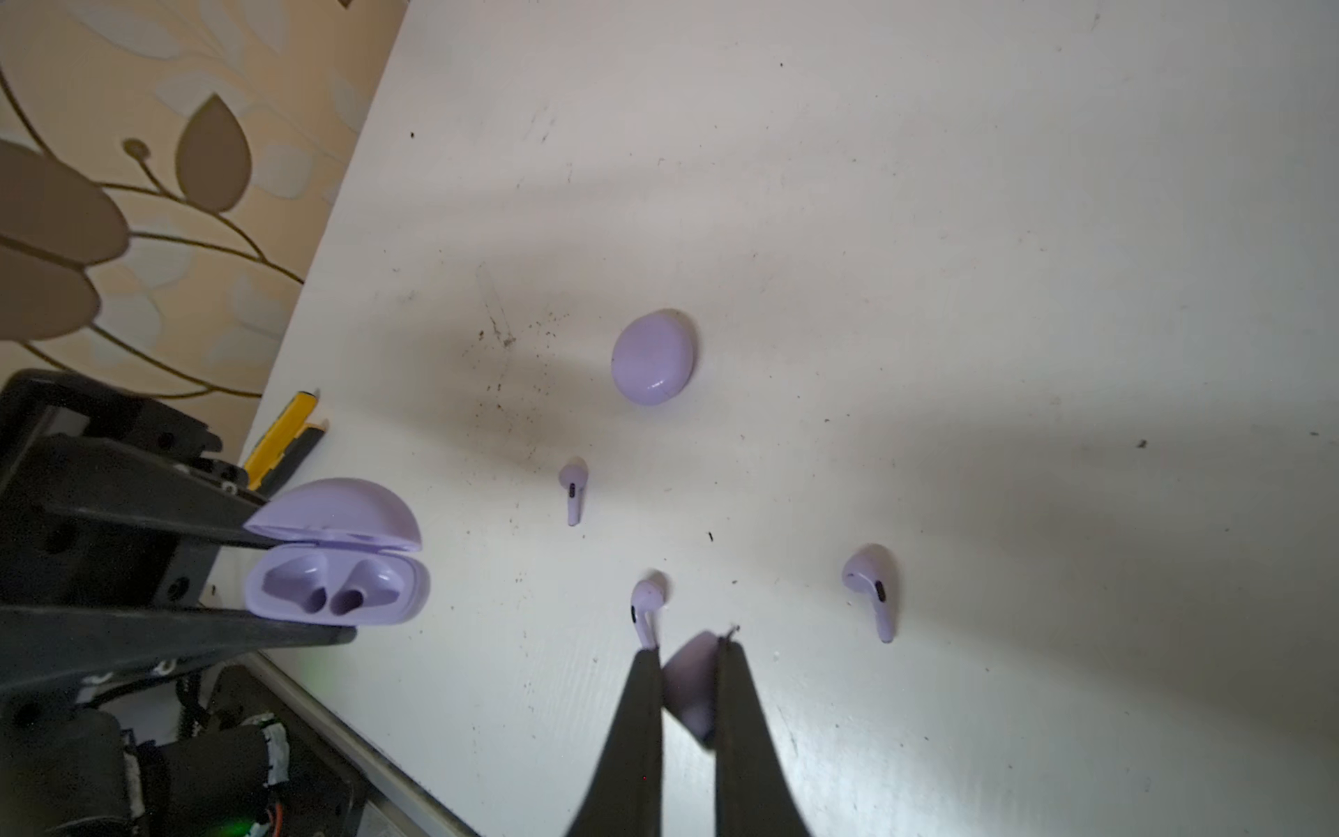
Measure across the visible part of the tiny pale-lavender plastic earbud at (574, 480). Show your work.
True size ≈ 2.9 cm
Edge pixels: (571, 463), (580, 513)
Apparent size = sqrt((580 - 571)^2 + (513 - 463)^2) = 51 px
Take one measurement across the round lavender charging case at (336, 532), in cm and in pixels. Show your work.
True size ≈ 4.1 cm
Edge pixels: (336, 478), (337, 623)
Apparent size = sqrt((337 - 336)^2 + (623 - 478)^2) = 145 px
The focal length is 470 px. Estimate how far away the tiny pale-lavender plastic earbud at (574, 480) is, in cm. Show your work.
Distance = focal length * true size / apparent size = 470 * 2.9 / 51 = 26.7 cm
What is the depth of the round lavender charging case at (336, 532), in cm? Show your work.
Distance = focal length * true size / apparent size = 470 * 4.1 / 145 = 13.3 cm
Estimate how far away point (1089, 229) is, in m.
0.199
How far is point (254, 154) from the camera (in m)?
0.523
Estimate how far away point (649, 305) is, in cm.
29.3
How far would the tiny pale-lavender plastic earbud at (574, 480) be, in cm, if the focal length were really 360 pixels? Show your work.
Distance = focal length * true size / apparent size = 360 * 2.9 / 51 = 20.5 cm
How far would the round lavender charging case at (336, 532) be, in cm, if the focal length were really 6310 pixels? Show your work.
Distance = focal length * true size / apparent size = 6310 * 4.1 / 145 = 178.4 cm
